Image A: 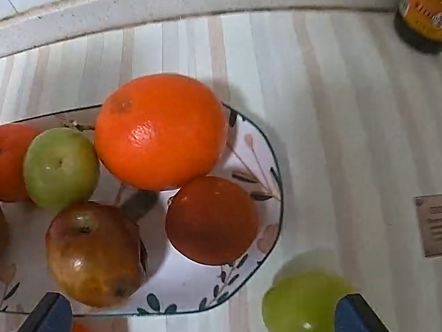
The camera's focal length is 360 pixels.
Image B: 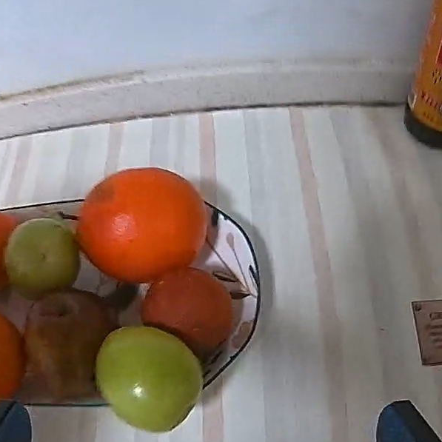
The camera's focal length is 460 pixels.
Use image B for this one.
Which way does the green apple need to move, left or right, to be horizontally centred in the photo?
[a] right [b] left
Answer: [a]
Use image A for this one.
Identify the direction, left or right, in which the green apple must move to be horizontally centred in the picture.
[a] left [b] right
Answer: [b]
